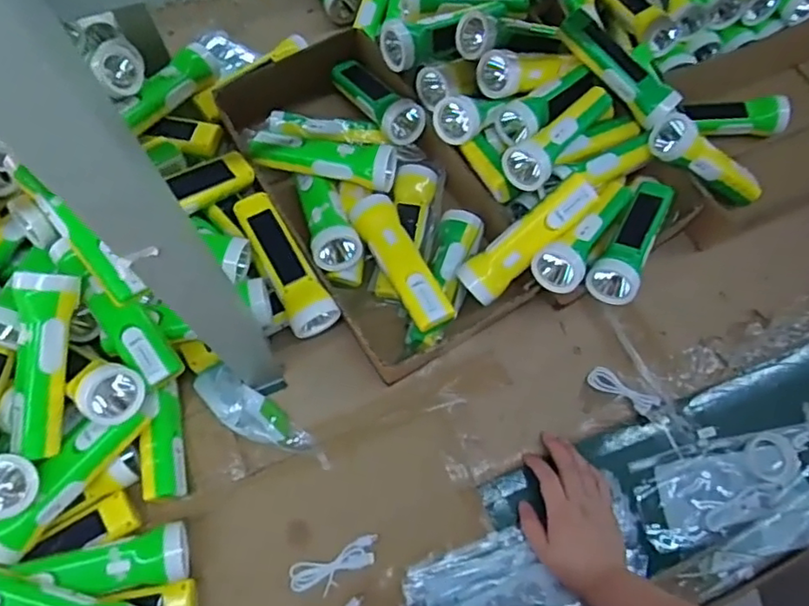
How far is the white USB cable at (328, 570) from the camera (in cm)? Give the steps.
Edge pixels: (289, 587), (375, 552)
True span: about 9.5 cm
Span in pixels = sqrt((375 - 289)^2 + (587 - 552)^2) = 93 px
Focal length: about 610 px
Distance from the camera = focal length * true span / span in pixels = 610 * 9.5 / 93 = 62.3 cm
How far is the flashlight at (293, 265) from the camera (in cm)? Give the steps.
Edge pixels: (239, 199), (322, 332)
True span: about 17.6 cm
Span in pixels = sqrt((322 - 239)^2 + (332 - 199)^2) = 157 px
Distance from the camera = focal length * true span / span in pixels = 610 * 17.6 / 157 = 68.4 cm
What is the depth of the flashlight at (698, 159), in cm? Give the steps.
Edge pixels: (655, 125), (758, 199)
True span: about 15.7 cm
Span in pixels = sqrt((758 - 655)^2 + (199 - 125)^2) = 127 px
Distance from the camera = focal length * true span / span in pixels = 610 * 15.7 / 127 = 75.4 cm
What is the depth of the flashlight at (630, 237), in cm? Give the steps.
Edge pixels: (653, 180), (604, 303)
True span: about 15.3 cm
Span in pixels = sqrt((653 - 604)^2 + (303 - 180)^2) = 132 px
Distance from the camera = focal length * true span / span in pixels = 610 * 15.3 / 132 = 70.7 cm
